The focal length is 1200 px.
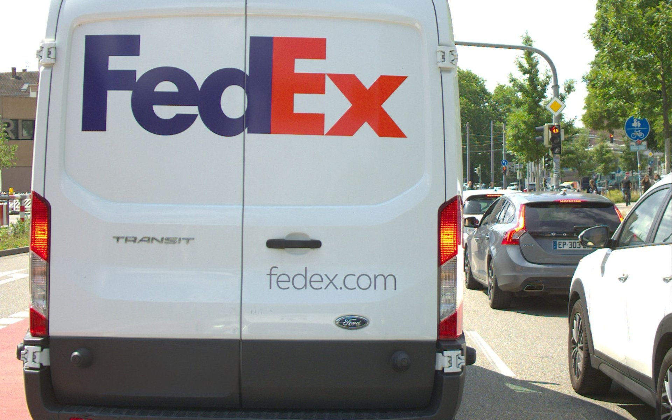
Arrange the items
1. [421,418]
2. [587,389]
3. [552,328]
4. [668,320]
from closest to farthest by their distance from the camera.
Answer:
[421,418], [668,320], [587,389], [552,328]

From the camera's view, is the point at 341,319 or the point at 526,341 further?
the point at 526,341

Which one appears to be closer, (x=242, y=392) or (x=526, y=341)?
(x=242, y=392)

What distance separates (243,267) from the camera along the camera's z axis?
17.0 feet

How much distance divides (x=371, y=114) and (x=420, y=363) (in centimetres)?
109

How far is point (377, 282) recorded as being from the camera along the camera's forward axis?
514cm

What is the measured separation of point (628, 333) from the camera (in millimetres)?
7687

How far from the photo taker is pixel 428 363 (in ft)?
17.0

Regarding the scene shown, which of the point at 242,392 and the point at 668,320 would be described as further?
the point at 668,320

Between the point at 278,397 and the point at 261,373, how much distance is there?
0.13m

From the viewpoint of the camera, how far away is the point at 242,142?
5.18 metres

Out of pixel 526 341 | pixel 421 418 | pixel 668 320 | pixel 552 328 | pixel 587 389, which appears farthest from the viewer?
pixel 552 328

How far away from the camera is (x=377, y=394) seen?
5.09 meters

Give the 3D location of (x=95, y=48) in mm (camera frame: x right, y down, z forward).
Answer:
(-1045, -686, 5259)

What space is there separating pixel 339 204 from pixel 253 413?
3.14 feet

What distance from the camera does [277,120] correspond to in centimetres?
520

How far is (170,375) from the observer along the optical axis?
517cm

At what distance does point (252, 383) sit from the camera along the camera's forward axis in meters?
5.10

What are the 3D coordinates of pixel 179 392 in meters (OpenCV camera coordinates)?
(-0.66, 0.80, 5.15)

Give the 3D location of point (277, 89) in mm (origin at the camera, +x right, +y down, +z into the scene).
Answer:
(-245, -502, 5206)

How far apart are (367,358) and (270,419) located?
1.60 feet

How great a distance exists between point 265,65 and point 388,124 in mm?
591

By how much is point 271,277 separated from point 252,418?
604mm
